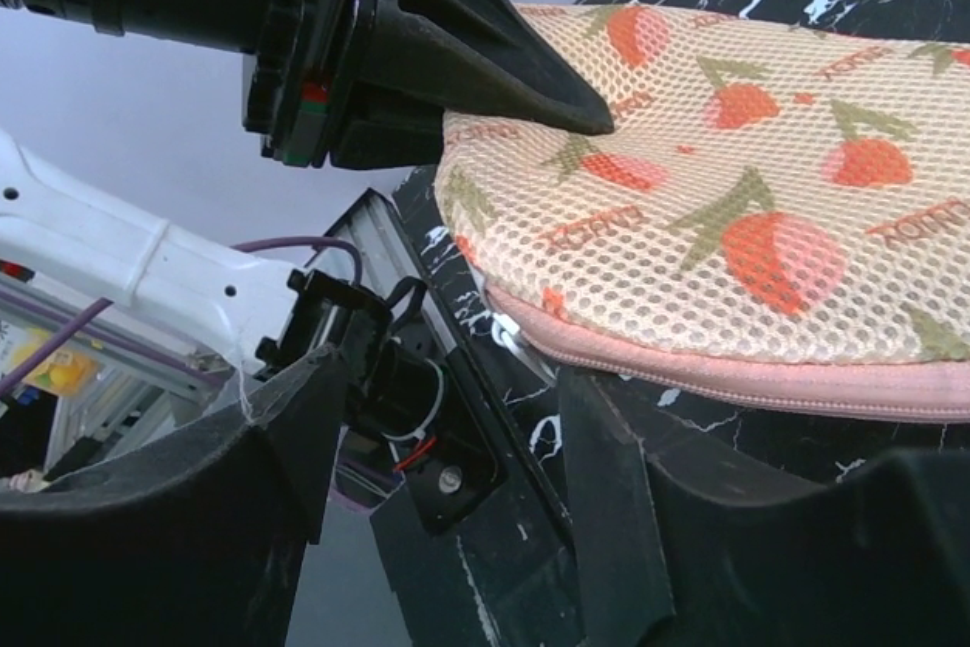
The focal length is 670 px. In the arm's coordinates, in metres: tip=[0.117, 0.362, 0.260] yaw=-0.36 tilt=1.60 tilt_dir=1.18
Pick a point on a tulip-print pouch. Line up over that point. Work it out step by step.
Tulip-print pouch: at (834, 243)
Going straight down, the gripper lands at: (810, 609)
Offset right in the image ≈ 0.079 m
Offset up in the image ≈ 0.002 m
Image right, in the arm's axes = (cos(yaw), sin(yaw)) = (cos(-0.36), sin(-0.36)) = (0.936, -0.352)
Image up, in the arm's axes = (-sin(yaw), cos(yaw)) = (0.352, 0.936)
Move = offset right × image right + offset up × image up = 0.079 × (0.936, -0.352) + 0.002 × (0.352, 0.936) = (0.075, -0.026) m
Target = tip + move = (0.117, 0.362) + (0.075, -0.026) = (0.192, 0.336) m
Distance to move = √(0.075² + (-0.026)²) = 0.079 m
Already lined up (within 0.02 m)? 0.079 ≥ 0.02, so no
